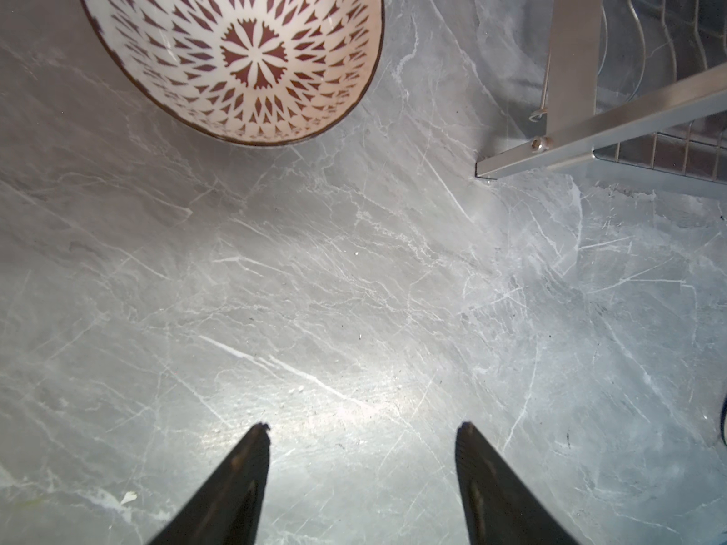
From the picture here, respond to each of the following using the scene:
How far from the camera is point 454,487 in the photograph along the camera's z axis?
24.1 centimetres

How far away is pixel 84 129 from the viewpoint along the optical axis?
0.499 ft

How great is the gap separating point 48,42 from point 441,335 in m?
0.267

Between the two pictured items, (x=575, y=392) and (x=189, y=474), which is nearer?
(x=189, y=474)

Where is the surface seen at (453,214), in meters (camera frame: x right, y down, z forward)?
(0.065, -0.040, 0.220)

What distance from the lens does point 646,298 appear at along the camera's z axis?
295 mm

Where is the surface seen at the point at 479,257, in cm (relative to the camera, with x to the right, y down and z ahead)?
(8.7, -1.1, 23.1)

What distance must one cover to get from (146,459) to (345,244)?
0.528ft

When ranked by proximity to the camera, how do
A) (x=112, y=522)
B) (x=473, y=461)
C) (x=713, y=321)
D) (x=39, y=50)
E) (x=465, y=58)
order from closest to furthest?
(x=473, y=461) < (x=39, y=50) < (x=112, y=522) < (x=465, y=58) < (x=713, y=321)

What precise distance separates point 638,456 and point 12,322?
501 mm

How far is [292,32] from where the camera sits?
6.49 inches

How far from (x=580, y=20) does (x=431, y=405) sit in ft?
0.797

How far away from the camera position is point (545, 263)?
251 mm

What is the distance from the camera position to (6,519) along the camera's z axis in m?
0.156

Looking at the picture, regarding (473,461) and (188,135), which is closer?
(473,461)

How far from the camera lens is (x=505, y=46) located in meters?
0.223

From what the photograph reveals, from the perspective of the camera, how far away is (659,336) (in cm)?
30.6
